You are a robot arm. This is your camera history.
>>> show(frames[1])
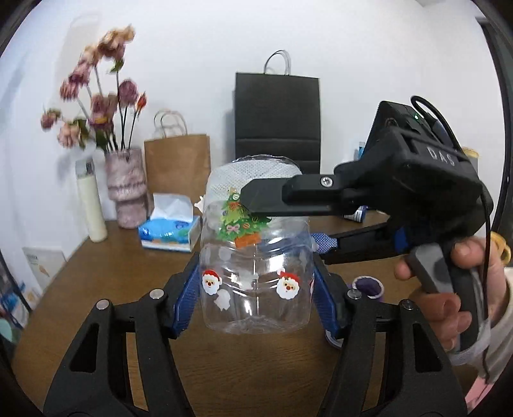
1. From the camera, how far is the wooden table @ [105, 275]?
Approximately 311 mm.
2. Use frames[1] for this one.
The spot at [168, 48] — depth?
Close to 466 mm.
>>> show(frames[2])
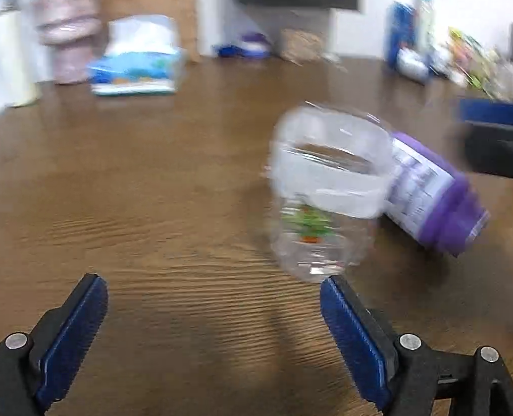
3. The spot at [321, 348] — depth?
The spot at [321, 348] sits about 162 mm away.
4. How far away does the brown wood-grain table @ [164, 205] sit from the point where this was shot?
Depth: 249 mm.
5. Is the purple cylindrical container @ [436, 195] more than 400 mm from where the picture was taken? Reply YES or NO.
NO
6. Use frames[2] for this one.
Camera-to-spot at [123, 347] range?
153 mm or so.
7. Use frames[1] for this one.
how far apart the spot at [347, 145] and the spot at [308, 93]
Close to 334 mm.
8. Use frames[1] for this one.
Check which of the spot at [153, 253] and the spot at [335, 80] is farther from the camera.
My answer is the spot at [335, 80].
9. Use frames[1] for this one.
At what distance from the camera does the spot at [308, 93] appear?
Maybe 500 mm.
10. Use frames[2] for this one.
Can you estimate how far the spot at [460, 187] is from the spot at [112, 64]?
About 482 mm apart.
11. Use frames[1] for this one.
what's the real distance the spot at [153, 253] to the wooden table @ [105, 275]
About 132 mm, straight-line.
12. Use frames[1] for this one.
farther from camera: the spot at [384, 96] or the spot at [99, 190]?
The spot at [384, 96].
